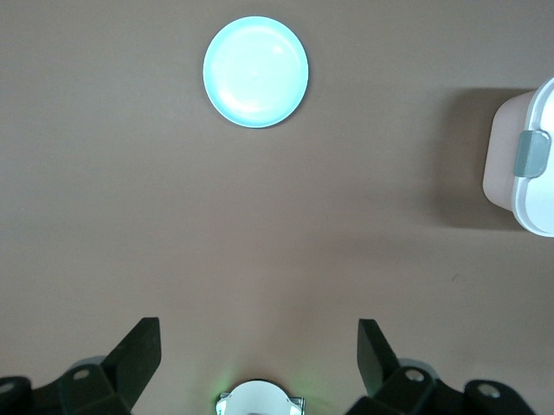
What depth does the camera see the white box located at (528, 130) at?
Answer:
464 millimeters
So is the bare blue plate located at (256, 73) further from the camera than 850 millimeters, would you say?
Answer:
No
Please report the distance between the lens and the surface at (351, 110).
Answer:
611 millimeters
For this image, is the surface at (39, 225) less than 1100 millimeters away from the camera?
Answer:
Yes
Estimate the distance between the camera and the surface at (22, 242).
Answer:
691 millimeters
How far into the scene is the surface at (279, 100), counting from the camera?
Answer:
605 millimeters
